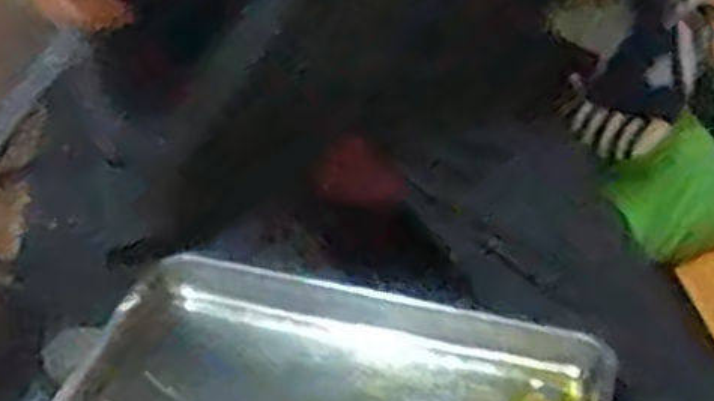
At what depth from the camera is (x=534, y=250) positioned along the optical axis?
122.4 centimetres

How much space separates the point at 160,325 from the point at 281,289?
0.133 m

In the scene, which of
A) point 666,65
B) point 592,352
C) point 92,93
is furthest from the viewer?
point 666,65

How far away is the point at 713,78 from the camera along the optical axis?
1636mm

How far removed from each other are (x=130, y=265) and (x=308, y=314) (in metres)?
0.243

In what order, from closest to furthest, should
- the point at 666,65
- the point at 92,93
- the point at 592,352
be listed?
the point at 592,352
the point at 92,93
the point at 666,65

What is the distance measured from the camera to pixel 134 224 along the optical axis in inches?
50.53

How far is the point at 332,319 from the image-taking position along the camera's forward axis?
1.169 meters

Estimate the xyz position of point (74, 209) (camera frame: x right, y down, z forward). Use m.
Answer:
(-0.325, 0.012, 1.296)

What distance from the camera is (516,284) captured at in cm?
124.7

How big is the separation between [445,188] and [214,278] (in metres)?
0.282

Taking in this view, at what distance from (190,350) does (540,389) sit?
369mm

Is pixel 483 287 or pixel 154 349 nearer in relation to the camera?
pixel 154 349

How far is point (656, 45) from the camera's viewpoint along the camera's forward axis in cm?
153.6

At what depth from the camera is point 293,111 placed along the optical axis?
1.267 metres

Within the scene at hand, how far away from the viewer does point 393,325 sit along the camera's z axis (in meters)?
1.156

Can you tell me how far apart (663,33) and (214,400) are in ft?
2.849

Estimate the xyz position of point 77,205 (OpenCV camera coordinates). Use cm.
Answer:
(-32.1, 0.7, 129.2)

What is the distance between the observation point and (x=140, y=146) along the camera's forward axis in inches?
49.40

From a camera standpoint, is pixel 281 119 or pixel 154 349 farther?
pixel 281 119

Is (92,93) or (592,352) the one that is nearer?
(592,352)

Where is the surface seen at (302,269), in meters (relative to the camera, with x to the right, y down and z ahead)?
(-0.058, 0.077, 1.190)

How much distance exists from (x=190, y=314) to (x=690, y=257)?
2.917ft
